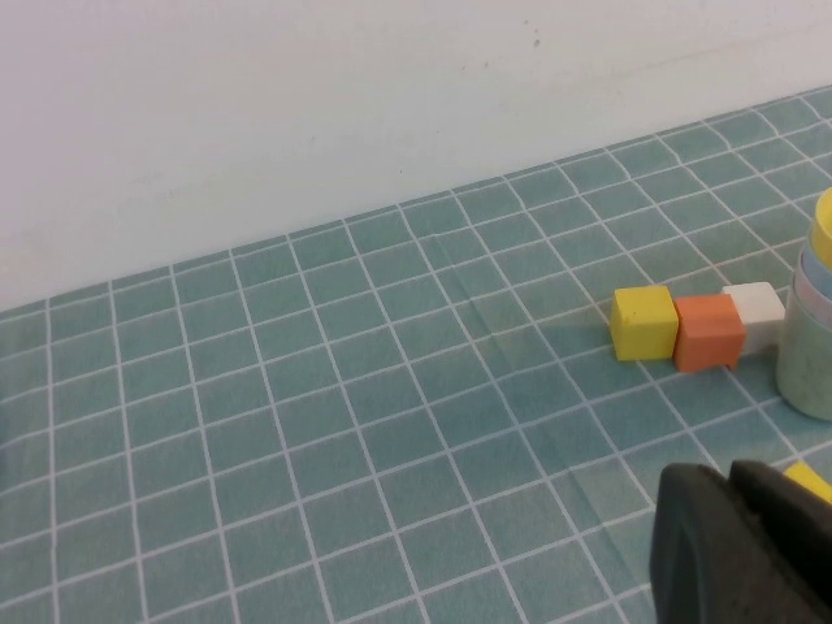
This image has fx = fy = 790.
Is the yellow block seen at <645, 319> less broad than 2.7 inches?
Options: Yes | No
Yes
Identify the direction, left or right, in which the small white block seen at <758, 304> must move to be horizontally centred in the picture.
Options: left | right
left
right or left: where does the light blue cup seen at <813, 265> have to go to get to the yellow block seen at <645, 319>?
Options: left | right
left
